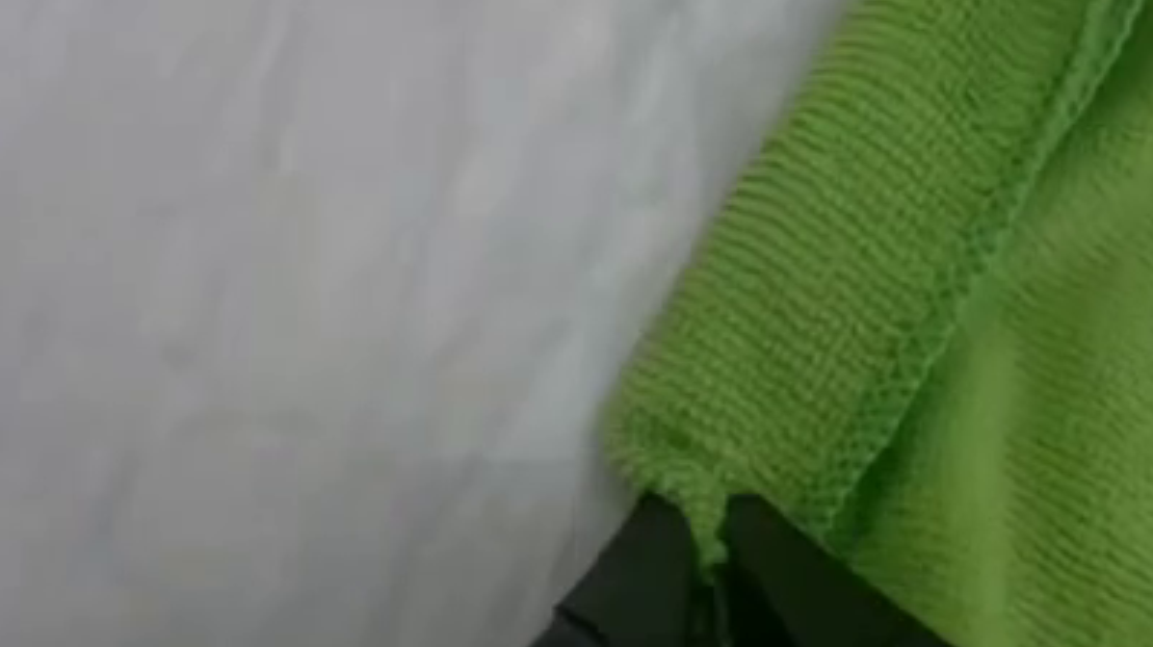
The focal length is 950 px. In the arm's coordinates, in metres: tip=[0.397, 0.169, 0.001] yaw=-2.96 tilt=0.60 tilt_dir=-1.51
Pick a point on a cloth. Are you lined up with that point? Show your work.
Cloth: at (1099, 336)
Where the gripper would land if lowered vertically: (712, 529)
Error right in the picture: about 0.052 m
Error up in the picture: about 0.025 m
Picture right, in the arm's axes = (cos(yaw), sin(yaw)) = (cos(-2.96), sin(-2.96)) = (-0.984, -0.181)
Picture up, in the arm's axes = (-sin(yaw), cos(yaw)) = (0.181, -0.984)
Move = error right * picture right + error up * picture up = 0.052 * (-0.984, -0.181) + 0.025 * (0.181, -0.984) = (-0.047, -0.034) m
New position = tip + move = (0.397, 0.169) + (-0.047, -0.034) = (0.350, 0.135) m
Distance to move = sqrt((-0.047)^2 + (-0.034)^2) = 0.058 m
Lined up (within 0.02 m)? 0.058 >= 0.02, so no
